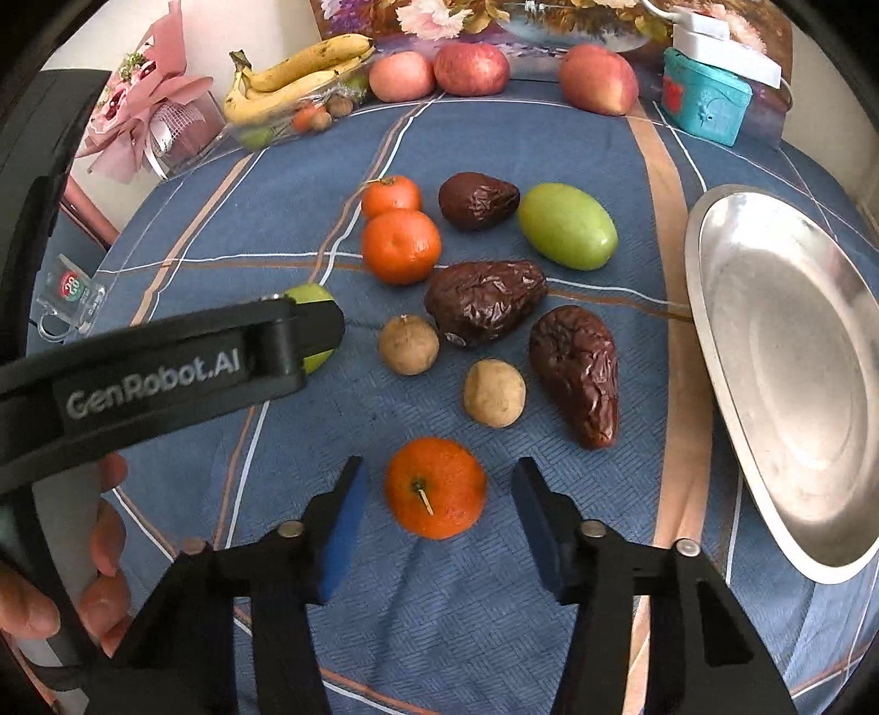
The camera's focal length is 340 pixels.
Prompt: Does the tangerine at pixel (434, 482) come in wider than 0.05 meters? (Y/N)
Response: N

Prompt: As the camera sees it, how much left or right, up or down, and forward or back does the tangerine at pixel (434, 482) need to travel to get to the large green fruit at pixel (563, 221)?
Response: 0.057 meters right, then 0.103 meters up, then 0.027 meters forward

